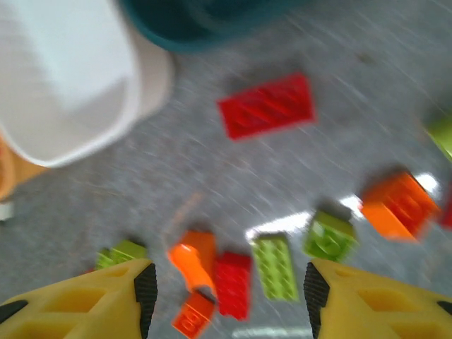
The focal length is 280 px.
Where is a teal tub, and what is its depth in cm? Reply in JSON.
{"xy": [212, 21], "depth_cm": 20.2}
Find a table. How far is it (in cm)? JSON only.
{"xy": [140, 177], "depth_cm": 28.5}
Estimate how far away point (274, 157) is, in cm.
22.7
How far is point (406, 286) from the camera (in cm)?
7.0
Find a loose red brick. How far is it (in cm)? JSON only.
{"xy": [266, 106], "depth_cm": 19.5}
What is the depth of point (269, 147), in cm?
22.5
